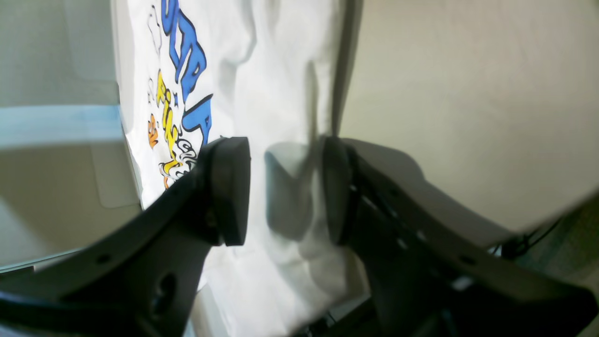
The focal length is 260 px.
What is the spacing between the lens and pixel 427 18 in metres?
0.078

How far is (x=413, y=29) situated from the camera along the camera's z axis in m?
0.081

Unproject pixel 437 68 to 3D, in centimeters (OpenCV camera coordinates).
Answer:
(4.3, -3.1, 8.0)

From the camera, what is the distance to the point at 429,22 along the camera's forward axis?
7.8 cm

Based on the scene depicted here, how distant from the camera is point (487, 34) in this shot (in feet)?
0.226

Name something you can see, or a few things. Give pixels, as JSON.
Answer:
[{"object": "t-shirt", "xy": [276, 94]}]

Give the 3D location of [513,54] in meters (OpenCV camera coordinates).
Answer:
(0.056, -0.030, 0.066)

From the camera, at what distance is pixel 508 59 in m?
0.067

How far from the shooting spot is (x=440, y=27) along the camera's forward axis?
0.250 feet

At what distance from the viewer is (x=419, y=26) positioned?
0.080 m

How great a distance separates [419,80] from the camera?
0.084 meters
